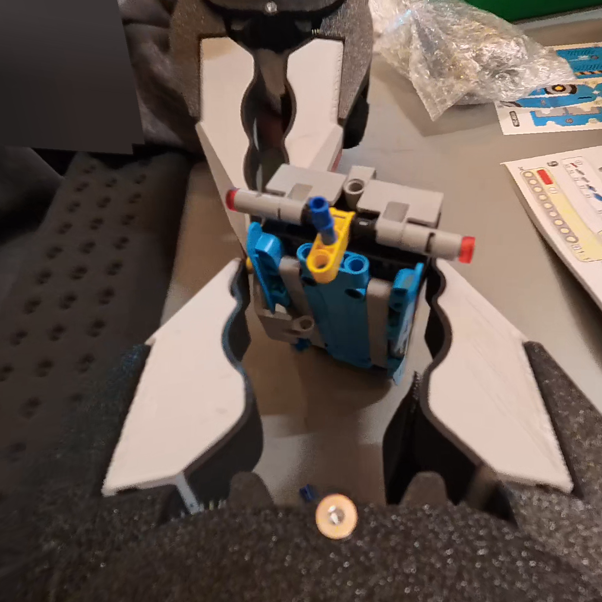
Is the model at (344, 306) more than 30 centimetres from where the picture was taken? No.
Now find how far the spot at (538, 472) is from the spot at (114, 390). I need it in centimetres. 9
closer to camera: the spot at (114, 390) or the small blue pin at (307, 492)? spot at (114, 390)
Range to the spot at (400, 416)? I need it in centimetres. 18
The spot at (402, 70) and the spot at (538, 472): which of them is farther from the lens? spot at (402, 70)
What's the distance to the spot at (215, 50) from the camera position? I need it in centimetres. 16
